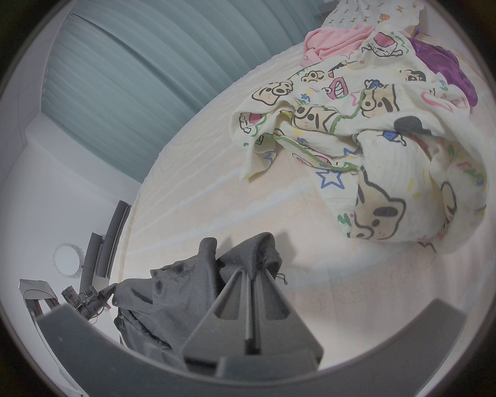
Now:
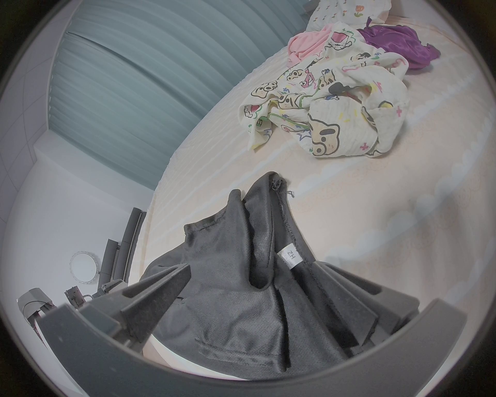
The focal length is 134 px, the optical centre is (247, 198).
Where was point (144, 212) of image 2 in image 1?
[129, 207]
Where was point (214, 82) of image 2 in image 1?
[214, 76]
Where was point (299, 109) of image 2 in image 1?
[327, 136]
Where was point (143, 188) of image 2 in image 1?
[131, 180]
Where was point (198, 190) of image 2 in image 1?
[176, 210]
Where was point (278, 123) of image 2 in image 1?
[289, 149]
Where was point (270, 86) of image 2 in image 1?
[283, 88]
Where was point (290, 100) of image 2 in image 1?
[315, 117]
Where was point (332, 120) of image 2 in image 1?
[399, 190]
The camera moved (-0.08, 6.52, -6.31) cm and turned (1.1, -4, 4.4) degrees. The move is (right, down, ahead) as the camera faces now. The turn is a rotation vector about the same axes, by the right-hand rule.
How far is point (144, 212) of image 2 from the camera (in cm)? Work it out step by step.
Same point in image 1: (129, 207)
Lens distortion: too large to triangulate
Estimated depth ≈ 196.8 cm
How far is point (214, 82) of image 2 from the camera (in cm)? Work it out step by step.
Same point in image 1: (214, 76)
Lens distortion: too large to triangulate
Estimated depth ≈ 105.2 cm
